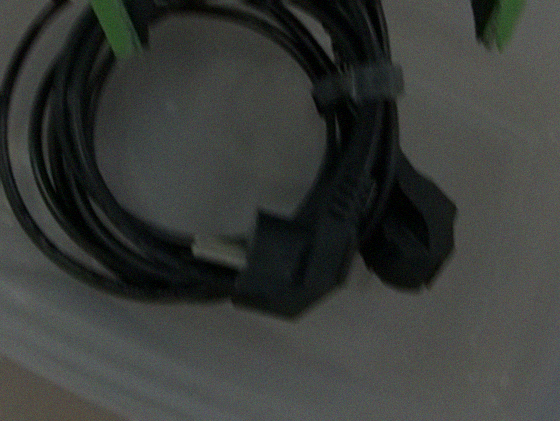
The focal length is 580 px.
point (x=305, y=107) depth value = 0.27 m.
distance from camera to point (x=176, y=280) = 0.23 m.
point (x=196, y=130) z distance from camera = 0.27 m.
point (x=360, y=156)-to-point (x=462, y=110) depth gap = 0.07 m.
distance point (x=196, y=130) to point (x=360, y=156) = 0.10 m.
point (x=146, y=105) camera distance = 0.27 m.
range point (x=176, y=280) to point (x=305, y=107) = 0.10 m.
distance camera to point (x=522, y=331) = 0.26 m.
